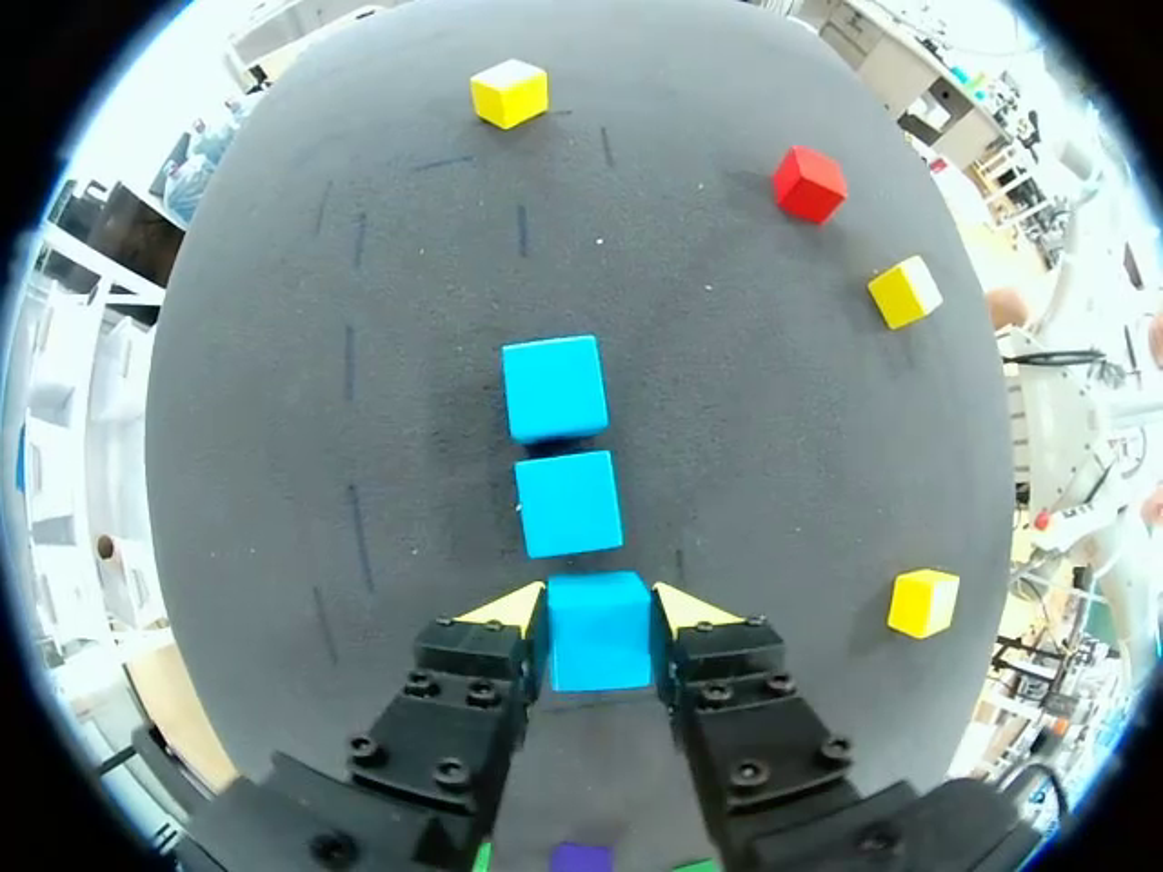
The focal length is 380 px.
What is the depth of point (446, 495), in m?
0.140
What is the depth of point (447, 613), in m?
0.137
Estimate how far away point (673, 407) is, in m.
0.151
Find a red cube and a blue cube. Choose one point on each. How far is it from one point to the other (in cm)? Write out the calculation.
Red cube: at (809, 182), depth: about 13.7 cm
Blue cube: at (555, 391), depth: about 11.7 cm
Difference across the image: about 16.6 cm
Depth difference = 13.7 - 11.7 = 2.0 cm
Straight-line distance = sqrt(difference across the image^2 + depth difference^2) = sqrt(16.6^2 + 2.0^2) = 16.7 cm
